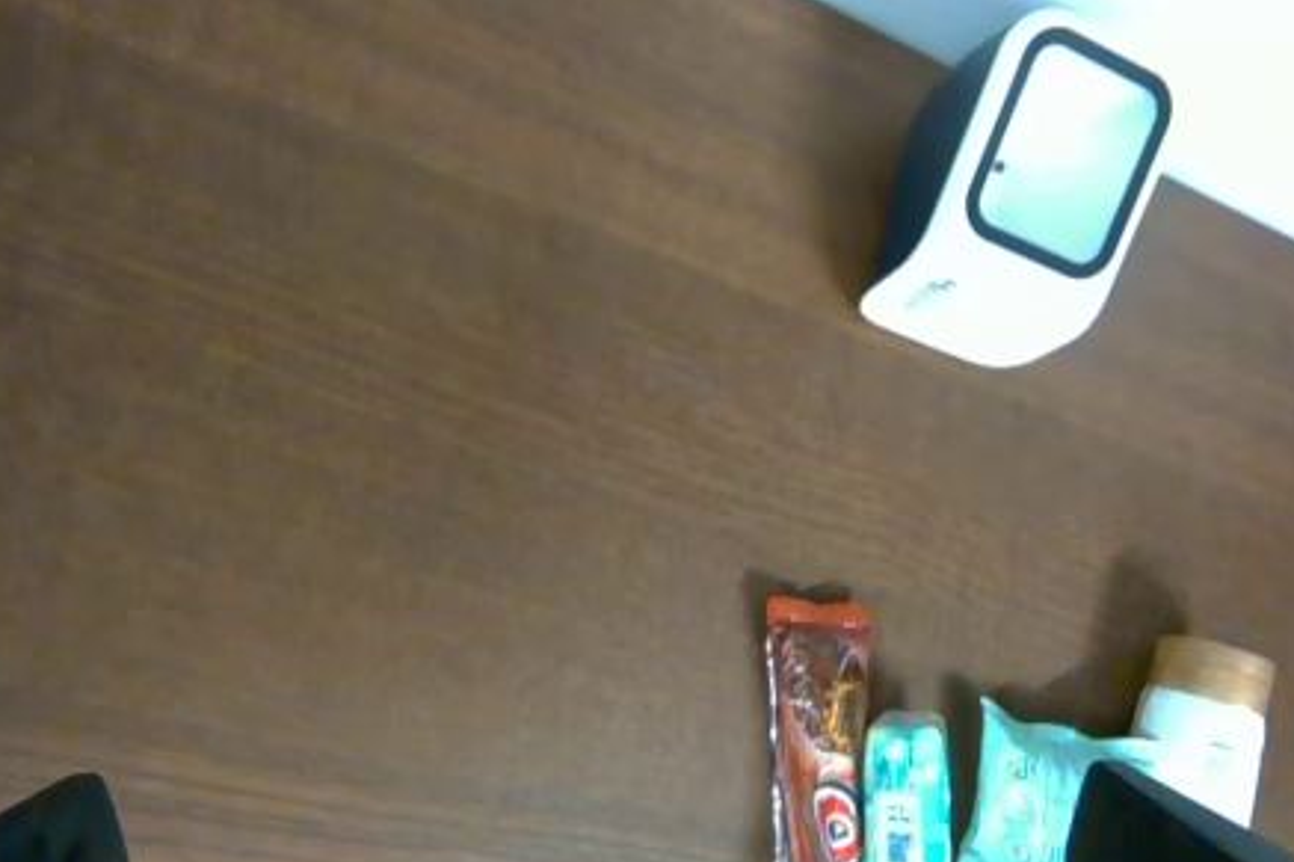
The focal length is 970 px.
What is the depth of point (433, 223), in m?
0.389
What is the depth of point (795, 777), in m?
0.394
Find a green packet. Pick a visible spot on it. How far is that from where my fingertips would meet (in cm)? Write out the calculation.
Where the fingertips would meet: pixel (595, 823), depth ≈ 9.5 cm
Green packet: pixel (907, 747), depth ≈ 38.8 cm
Ahead = object depth - fingertip depth = 38.8 - 9.5 = 29.3 cm
Right of the fingertips ≈ 12.3 cm
Down from the fingertips ≈ 7.3 cm
Straight-line distance = sqrt(ahead^2 + right^2 + down^2) = sqrt(29.3^2 + 12.3^2 + 7.3^2) = 32.6 cm
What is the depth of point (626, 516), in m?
0.401
